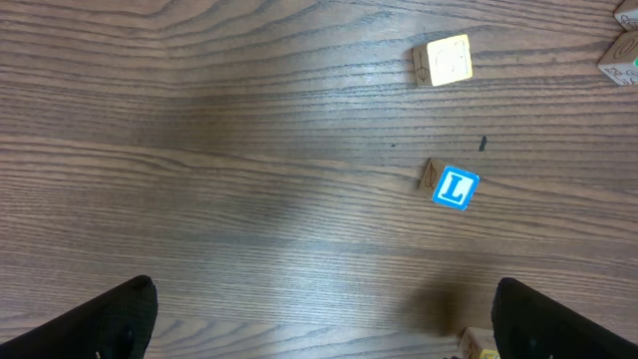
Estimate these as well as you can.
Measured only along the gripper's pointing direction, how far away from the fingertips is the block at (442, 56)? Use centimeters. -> 16.8 cm
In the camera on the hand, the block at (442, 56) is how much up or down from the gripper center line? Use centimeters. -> Up: 5.1 cm
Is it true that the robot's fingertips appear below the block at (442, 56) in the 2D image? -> Yes
